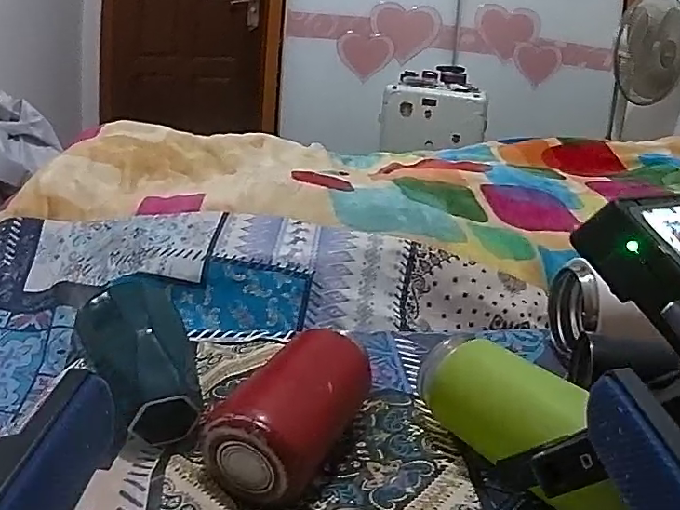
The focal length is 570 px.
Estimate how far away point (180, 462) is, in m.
0.283
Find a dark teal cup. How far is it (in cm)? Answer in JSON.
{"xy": [146, 366], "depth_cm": 30.3}
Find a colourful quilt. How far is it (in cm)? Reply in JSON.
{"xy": [444, 189], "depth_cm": 92.2}
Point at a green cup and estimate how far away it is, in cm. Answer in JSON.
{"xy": [499, 421], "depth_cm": 29.3}
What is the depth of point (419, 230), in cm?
73.9
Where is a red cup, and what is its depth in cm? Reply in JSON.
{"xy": [285, 421], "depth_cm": 26.5}
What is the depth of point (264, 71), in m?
2.188
